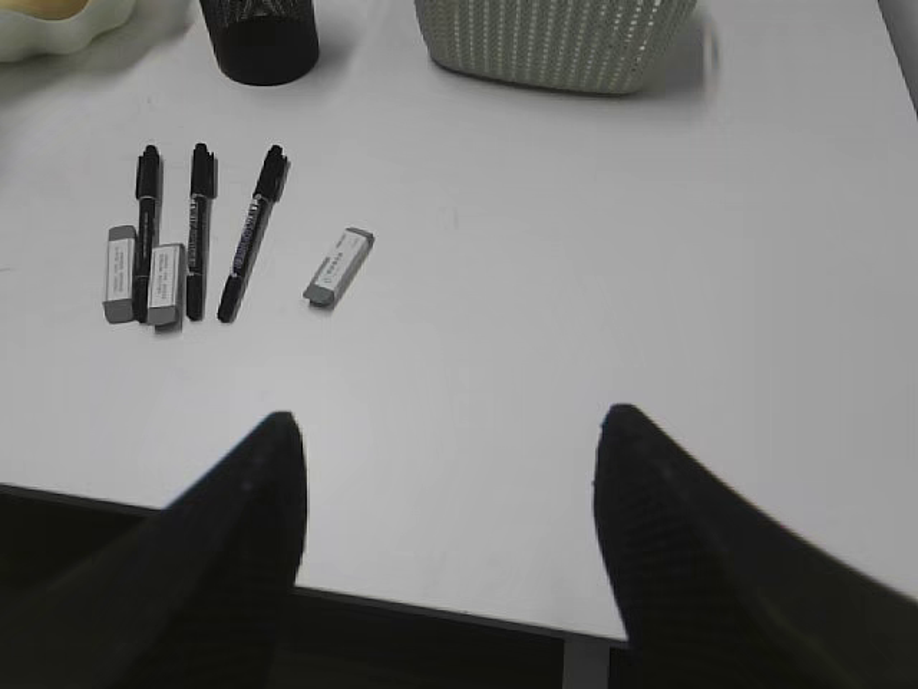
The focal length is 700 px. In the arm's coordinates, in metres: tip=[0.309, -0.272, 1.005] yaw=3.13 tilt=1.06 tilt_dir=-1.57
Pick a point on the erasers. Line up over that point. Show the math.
Erasers: at (340, 267)
Where the gripper would land: (459, 683)
Offset right in the picture ≈ -0.064 m
Offset up in the picture ≈ 0.212 m
Picture right, in the arm's axes = (cos(yaw), sin(yaw)) = (cos(3.13), sin(3.13)) = (-1.000, 0.012)
Picture up, in the arm's axes = (-sin(yaw), cos(yaw)) = (-0.012, -1.000)
Move = offset right · picture right + offset up · picture up = -0.064 · (-1.000, 0.012) + 0.212 · (-0.012, -1.000) = (0.061, -0.213) m
New position = tip + move = (0.309, -0.272) + (0.061, -0.213) = (0.370, -0.485) m
Distance to move = √(0.061² + (-0.213)²) = 0.222 m
Already lined up (within 0.02 m)? 0.222 ≥ 0.02, so no
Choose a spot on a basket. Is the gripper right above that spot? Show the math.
Basket: at (560, 35)
Where the gripper would land: (459, 683)
Offset right in the picture ≈ 0.074 m
Offset up in the picture ≈ 0.376 m
Picture right, in the arm's axes = (cos(yaw), sin(yaw)) = (cos(3.13), sin(3.13)) = (-1.000, 0.012)
Picture up, in the arm's axes = (-sin(yaw), cos(yaw)) = (-0.012, -1.000)
Move = offset right · picture right + offset up · picture up = 0.074 · (-1.000, 0.012) + 0.376 · (-0.012, -1.000) = (-0.079, -0.375) m
New position = tip + move = (0.309, -0.272) + (-0.079, -0.375) = (0.230, -0.647) m
Distance to move = √((-0.079)² + (-0.375)²) = 0.383 m
Lined up (within 0.02 m)? 0.383 ≥ 0.02, so no
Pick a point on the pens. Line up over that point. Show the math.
Pens: at (195, 231)
Where the gripper would land: (459, 683)
Offset right in the picture ≈ -0.153 m
Offset up in the picture ≈ 0.242 m
Picture right, in the arm's axes = (cos(yaw), sin(yaw)) = (cos(3.13), sin(3.13)) = (-1.000, 0.012)
Picture up, in the arm's axes = (-sin(yaw), cos(yaw)) = (-0.012, -1.000)
Move = offset right · picture right + offset up · picture up = -0.153 · (-1.000, 0.012) + 0.242 · (-0.012, -1.000) = (0.150, -0.244) m
New position = tip + move = (0.309, -0.272) + (0.150, -0.244) = (0.459, -0.516) m
Distance to move = √(0.150² + (-0.244)²) = 0.286 m
Already lined up (within 0.02 m)? 0.286 ≥ 0.02, so no
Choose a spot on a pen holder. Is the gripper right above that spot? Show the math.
Pen holder: at (261, 35)
Where the gripper would land: (459, 683)
Offset right in the picture ≈ -0.128 m
Offset up in the picture ≈ 0.392 m
Picture right, in the arm's axes = (cos(yaw), sin(yaw)) = (cos(3.13), sin(3.13)) = (-1.000, 0.012)
Picture up, in the arm's axes = (-sin(yaw), cos(yaw)) = (-0.012, -1.000)
Move = offset right · picture right + offset up · picture up = -0.128 · (-1.000, 0.012) + 0.392 · (-0.012, -1.000) = (0.123, -0.394) m
New position = tip + move = (0.309, -0.272) + (0.123, -0.394) = (0.432, -0.666) m
Distance to move = √(0.123² + (-0.394)²) = 0.413 m
Lined up (within 0.02 m)? 0.413 ≥ 0.02, so no
